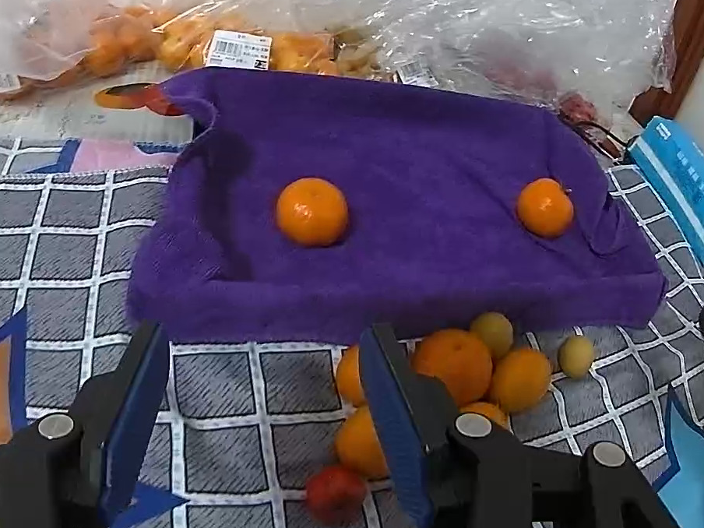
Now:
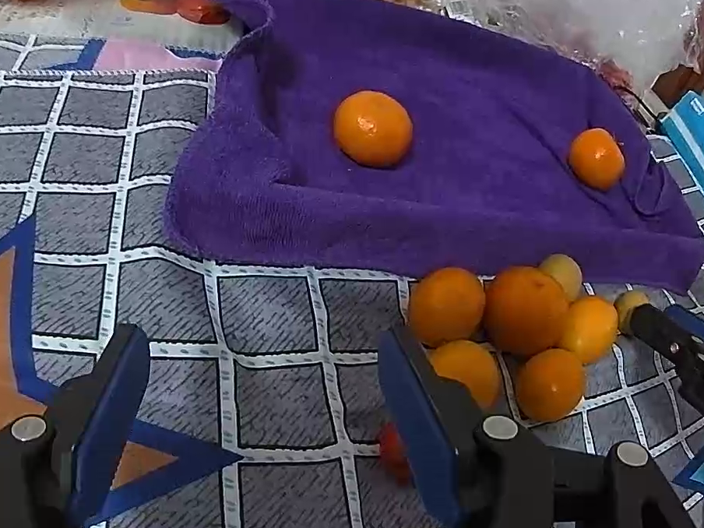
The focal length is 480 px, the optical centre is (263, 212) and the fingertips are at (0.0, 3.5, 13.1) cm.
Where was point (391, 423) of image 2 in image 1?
[319, 472]
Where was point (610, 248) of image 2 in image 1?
[552, 298]
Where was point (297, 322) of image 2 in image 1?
[238, 390]
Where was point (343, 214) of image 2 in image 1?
[269, 302]
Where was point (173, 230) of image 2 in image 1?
[133, 320]
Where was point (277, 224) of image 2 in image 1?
[215, 313]
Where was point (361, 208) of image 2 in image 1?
[284, 297]
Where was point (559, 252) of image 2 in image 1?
[493, 310]
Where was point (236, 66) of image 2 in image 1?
[184, 171]
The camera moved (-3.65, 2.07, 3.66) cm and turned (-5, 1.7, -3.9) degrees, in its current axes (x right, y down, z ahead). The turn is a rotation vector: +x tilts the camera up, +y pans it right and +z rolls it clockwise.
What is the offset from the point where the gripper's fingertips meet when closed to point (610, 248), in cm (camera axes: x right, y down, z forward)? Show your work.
Same point in image 1: (552, 298)
Lens distortion: too large to triangulate
Estimated depth: about 21.4 cm
Right of the camera: about 19.2 cm
Down from the camera: about 2.0 cm
From the fingertips = (right, down, depth) - fingertips = (19.2, 2.0, 21.4) - (0.0, 3.5, 13.1) = (19.2, -1.5, 8.3) cm
Between the fingers? no
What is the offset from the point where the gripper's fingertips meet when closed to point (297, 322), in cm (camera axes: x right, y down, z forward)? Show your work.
Same point in image 1: (238, 390)
Lens distortion: small
Corrected for the turn = (238, 390) rotated by (5, -1.7, 3.9) degrees = (214, 342)
Disparity in x = 214 - 297 = -83 px
Pixels from centre = 214 - 263 = -49 px
Depth = (focal length * move right - pixels from centre * move ahead) / disparity = (480 * (-3.65) - (-49) * 3.66) / (-83) = (-1752 - (-179.34)) / (-83) = -1572.66 / (-83) = 18.9 cm
Right of the camera = (x - centre x) * depth / focal length = (297 - 263) * 18.9 / 480 = 1.3 cm
Down from the camera = (y - centre y) * depth / focal length = (322 - 212) * 18.9 / 480 = 4.3 cm
From the fingertips = (right, down, depth) - fingertips = (1.3, 4.3, 18.9) - (0.0, 3.5, 13.1) = (1.3, 0.8, 5.8) cm
Between the fingers? no
